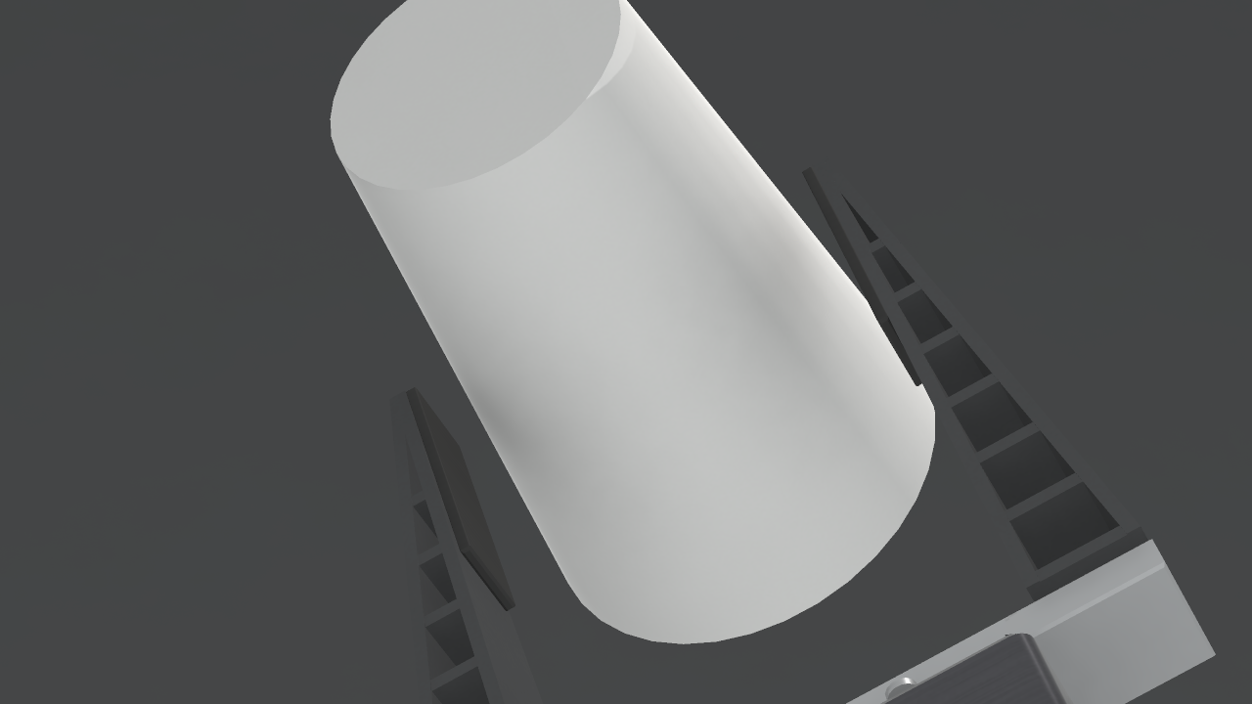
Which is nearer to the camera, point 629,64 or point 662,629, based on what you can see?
point 629,64

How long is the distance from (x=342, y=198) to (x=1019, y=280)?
17.01 inches

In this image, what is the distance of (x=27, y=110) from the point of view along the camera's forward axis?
239.7cm

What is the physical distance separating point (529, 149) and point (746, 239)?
0.166 feet

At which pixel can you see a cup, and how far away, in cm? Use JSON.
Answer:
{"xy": [632, 314], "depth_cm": 60.2}

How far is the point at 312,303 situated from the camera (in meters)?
2.231

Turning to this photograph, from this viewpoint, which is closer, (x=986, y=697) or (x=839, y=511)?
(x=986, y=697)

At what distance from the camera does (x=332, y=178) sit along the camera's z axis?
7.663ft

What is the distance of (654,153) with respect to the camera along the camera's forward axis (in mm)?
594

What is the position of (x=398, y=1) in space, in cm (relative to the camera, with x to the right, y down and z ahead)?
(-15.6, -24.1, 250.1)

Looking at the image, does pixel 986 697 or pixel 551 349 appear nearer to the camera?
pixel 986 697

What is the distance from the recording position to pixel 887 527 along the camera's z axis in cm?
64.6

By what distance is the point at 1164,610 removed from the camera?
0.534 meters

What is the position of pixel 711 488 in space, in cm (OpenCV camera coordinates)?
(1.5, 2.3, 62.5)

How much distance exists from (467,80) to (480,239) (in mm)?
28

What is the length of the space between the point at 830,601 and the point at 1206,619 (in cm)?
20.6

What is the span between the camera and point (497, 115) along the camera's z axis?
589 mm

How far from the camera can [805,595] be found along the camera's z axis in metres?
0.643
